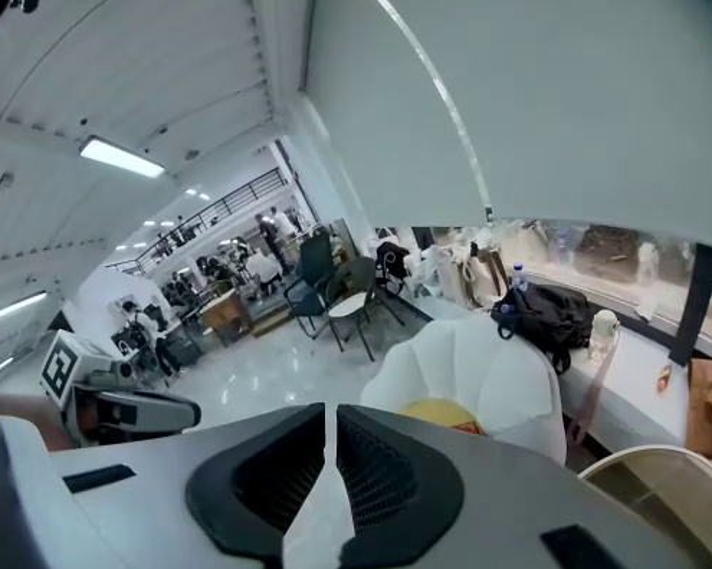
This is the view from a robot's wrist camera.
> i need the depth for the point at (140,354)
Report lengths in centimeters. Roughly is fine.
around 266 centimeters
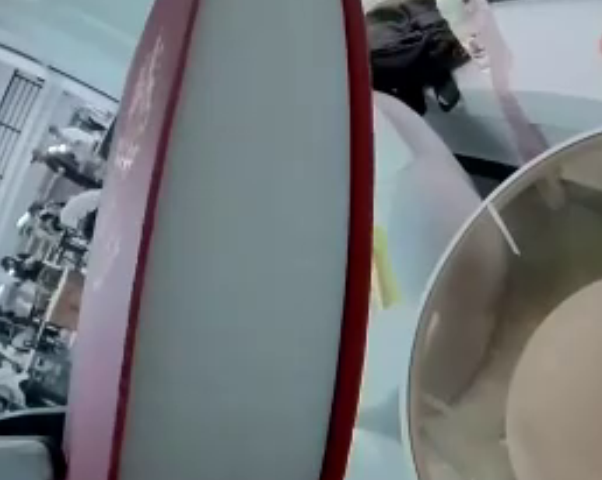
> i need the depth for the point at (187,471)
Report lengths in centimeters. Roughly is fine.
around 6 centimeters
